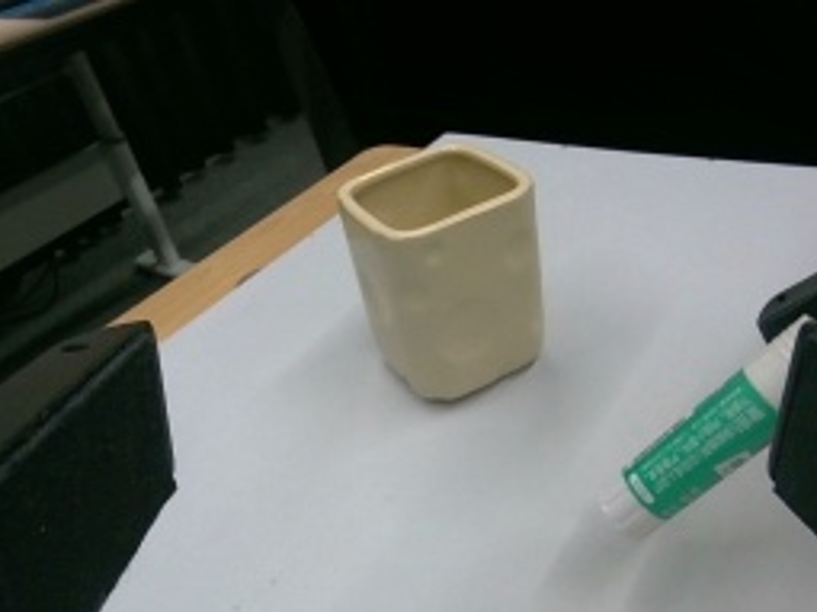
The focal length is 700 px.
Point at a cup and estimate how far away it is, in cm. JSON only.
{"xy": [443, 273], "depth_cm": 32.6}
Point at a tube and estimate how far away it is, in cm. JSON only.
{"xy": [693, 453], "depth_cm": 24.0}
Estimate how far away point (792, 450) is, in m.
0.098
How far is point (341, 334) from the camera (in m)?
0.453
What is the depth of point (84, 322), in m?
1.895
